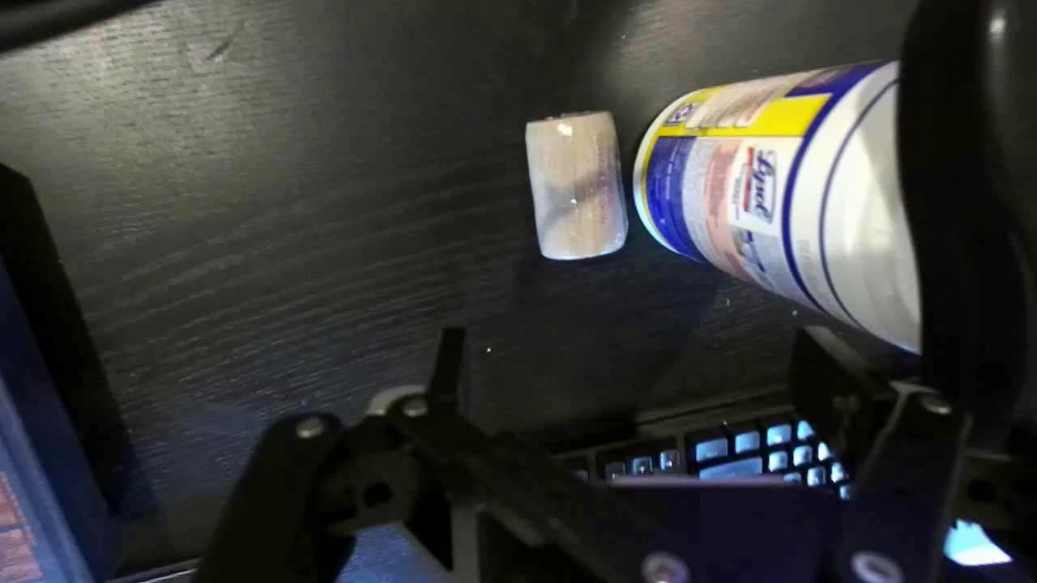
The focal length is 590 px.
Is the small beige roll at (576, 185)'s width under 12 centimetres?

yes

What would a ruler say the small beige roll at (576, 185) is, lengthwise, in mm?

roughly 83 millimetres

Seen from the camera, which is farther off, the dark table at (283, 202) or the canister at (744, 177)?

the dark table

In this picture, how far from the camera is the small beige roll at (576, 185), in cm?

roughly 34.0 centimetres

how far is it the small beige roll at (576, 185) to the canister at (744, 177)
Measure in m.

roughly 0.111 metres

